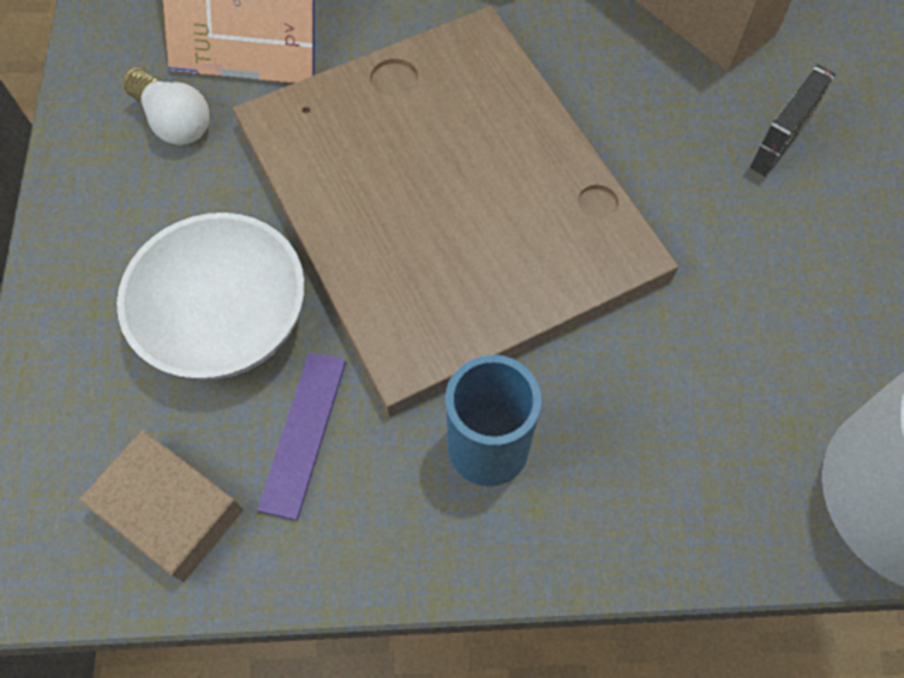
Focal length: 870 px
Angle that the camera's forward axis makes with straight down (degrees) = 25 degrees
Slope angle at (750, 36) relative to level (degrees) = 90 degrees
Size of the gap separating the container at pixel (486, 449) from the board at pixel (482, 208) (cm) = 1.5 cm
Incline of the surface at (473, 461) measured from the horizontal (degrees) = 90 degrees
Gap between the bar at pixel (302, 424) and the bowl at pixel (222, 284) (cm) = 1.5 cm
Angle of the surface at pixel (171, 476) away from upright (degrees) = 90 degrees
